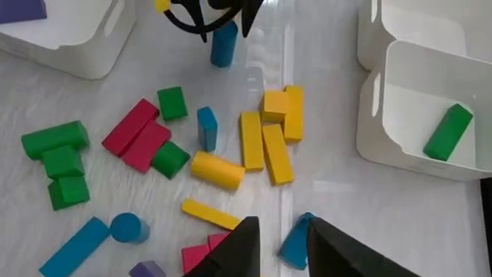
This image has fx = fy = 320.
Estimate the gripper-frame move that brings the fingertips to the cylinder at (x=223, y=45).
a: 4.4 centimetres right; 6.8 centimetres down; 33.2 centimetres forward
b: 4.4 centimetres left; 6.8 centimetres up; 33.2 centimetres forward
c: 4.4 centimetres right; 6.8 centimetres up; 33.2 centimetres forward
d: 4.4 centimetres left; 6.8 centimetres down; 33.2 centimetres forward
b: 4.4 centimetres left; 6.8 centimetres up; 33.2 centimetres forward
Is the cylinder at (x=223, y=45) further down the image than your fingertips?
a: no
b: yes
a: no
